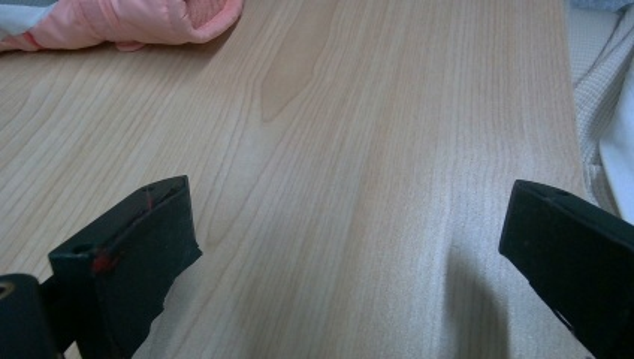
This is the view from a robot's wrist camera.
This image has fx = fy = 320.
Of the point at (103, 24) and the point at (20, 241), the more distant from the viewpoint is the point at (103, 24).
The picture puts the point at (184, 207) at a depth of 9 cm.
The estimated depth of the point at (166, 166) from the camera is 14 cm.
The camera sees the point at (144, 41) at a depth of 17 cm.
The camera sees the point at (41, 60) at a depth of 18 cm.
